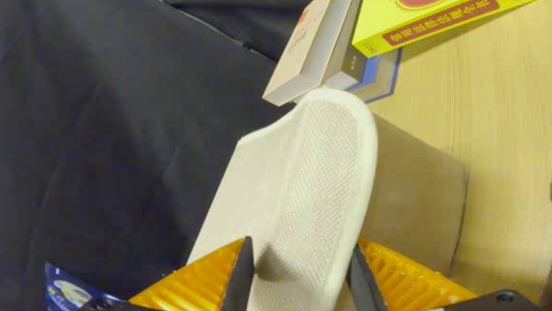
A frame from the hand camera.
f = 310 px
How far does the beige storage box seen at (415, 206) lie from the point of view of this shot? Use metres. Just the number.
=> 0.175
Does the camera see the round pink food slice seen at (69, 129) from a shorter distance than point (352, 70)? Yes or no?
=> no round pink food slice visible
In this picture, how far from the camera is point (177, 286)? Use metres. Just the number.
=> 0.102
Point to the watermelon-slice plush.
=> no watermelon-slice plush in view
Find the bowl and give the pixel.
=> no bowl in this image
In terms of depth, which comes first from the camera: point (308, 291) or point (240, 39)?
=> point (308, 291)
